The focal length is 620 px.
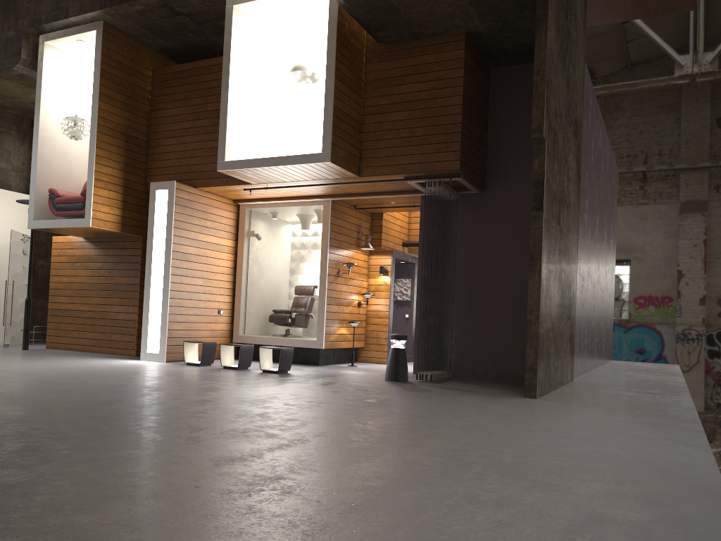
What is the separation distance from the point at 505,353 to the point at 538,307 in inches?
89.9

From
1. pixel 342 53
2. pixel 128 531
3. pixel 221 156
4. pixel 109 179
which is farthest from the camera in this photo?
pixel 109 179

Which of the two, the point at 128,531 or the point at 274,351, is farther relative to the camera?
the point at 274,351

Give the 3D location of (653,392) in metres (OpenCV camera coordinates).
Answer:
(4.38, 1.35, 9.34)

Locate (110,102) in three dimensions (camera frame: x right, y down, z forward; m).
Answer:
(-4.32, -3.44, 10.77)

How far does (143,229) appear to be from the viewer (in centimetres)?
1154

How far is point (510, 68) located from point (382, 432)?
740 centimetres

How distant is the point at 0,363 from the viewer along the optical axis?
8.95 m

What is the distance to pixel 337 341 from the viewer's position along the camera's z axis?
11696 millimetres

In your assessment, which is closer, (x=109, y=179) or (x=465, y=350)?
(x=465, y=350)

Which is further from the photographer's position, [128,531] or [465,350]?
[465,350]

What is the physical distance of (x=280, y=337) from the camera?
462 inches

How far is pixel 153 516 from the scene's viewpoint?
263cm

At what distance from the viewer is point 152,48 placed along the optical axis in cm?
1161

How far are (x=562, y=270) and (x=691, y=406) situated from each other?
2563mm

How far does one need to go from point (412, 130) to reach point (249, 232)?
4.31 metres

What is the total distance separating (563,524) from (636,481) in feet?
3.69

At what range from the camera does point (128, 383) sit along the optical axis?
24.0ft

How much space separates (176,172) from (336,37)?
4.09 meters

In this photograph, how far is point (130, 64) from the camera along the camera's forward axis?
11157mm

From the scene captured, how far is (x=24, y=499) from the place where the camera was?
2787 mm

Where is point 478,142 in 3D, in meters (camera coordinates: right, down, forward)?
(1.83, -2.47, 9.70)

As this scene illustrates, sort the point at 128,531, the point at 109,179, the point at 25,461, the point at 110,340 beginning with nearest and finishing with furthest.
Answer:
the point at 128,531 < the point at 25,461 < the point at 109,179 < the point at 110,340
